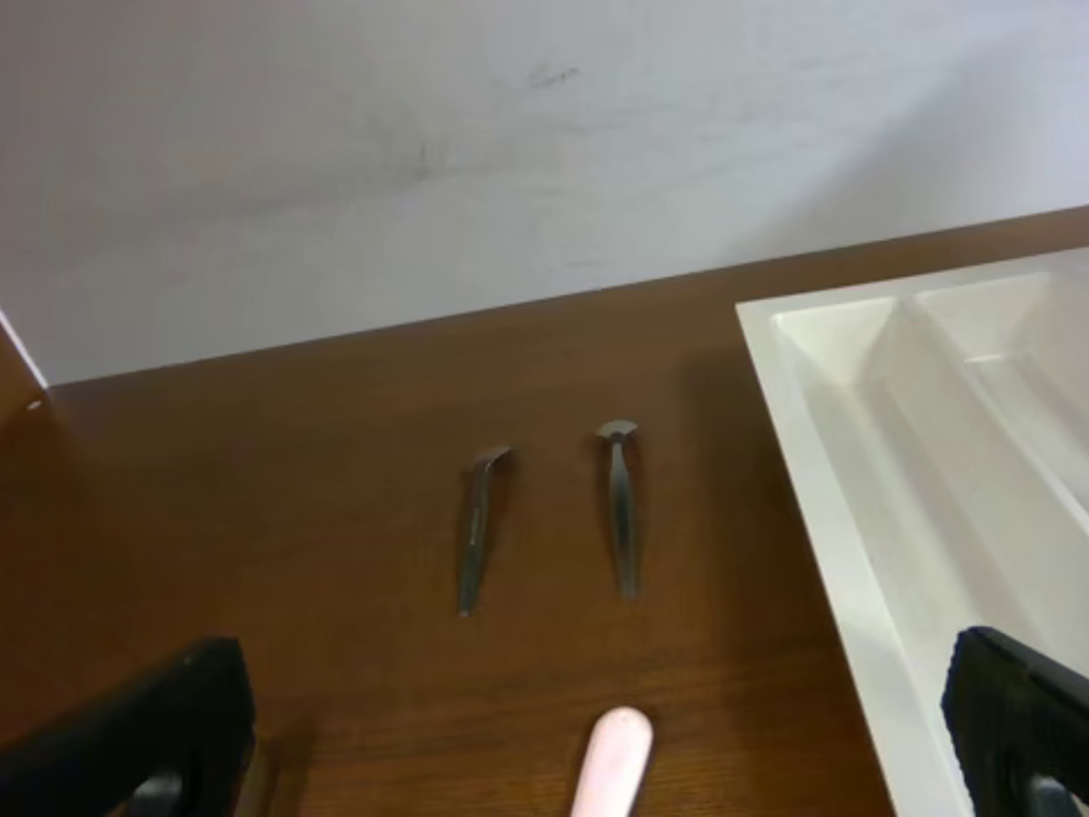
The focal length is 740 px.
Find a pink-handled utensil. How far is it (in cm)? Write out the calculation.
Location: (618, 750)
Edges: (587, 758), (642, 772)
Apparent size = √((642 - 587)² + (772 - 758)²) = 57 px
Physical size ≈ 1.9 cm
Depth = focal length · physical size / apparent size = 740 · 1.9 / 57 = 24.7 cm
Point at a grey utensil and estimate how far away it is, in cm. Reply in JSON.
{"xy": [613, 432], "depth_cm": 43.1}
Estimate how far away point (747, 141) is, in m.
0.56
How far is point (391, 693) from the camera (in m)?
0.30
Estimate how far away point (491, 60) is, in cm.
53.2
